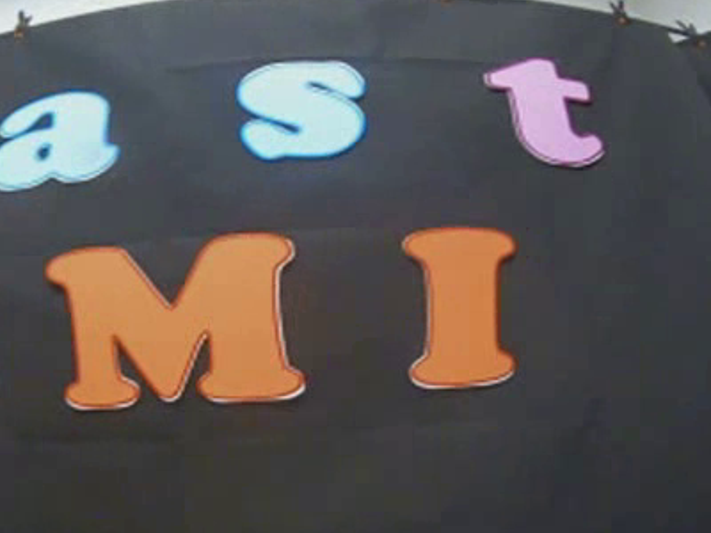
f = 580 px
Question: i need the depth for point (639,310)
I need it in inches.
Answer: 36.2

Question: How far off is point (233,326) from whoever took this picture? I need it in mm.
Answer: 830

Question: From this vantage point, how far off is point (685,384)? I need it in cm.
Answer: 91.7

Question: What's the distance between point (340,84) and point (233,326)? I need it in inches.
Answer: 18.3

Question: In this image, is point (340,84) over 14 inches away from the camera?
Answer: yes

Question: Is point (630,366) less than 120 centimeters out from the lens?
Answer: yes

